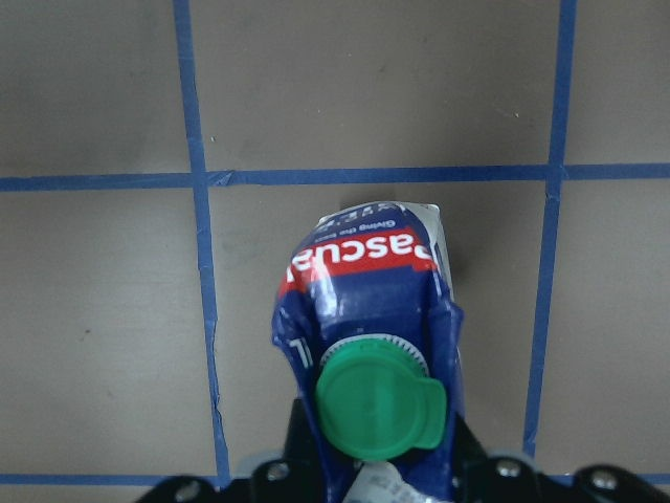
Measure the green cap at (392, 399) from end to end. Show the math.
Actual size ≈ 3.4 cm
Endpoints: (316, 399), (446, 399)
Size in pixels = 446 - 316 = 130 px
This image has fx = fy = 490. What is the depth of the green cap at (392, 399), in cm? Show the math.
Distance = focal length * actual size / size in pixels = 490 * 3.4 / 130 = 12.8 cm
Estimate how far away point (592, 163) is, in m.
0.320
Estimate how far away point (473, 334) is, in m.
0.352
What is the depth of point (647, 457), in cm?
37.4
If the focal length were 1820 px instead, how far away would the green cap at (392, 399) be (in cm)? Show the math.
Distance = focal length * actual size / size in pixels = 1820 * 3.4 / 130 = 47.6 cm
